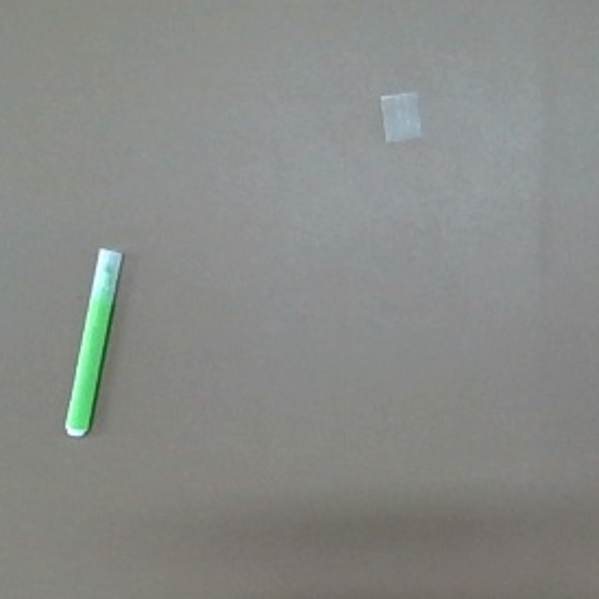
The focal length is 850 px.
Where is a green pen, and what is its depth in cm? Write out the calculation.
Pixel: (92, 343)
Edges: (76, 437), (111, 251)
Apparent size = sqrt((111 - 76)**2 + (437 - 251)**2) = 189 px
True size ~ 13.1 cm
Depth = focal length * true size / apparent size = 850 * 13.1 / 189 = 58.9 cm
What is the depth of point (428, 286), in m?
0.559
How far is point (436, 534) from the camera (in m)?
0.580
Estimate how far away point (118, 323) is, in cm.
57.9
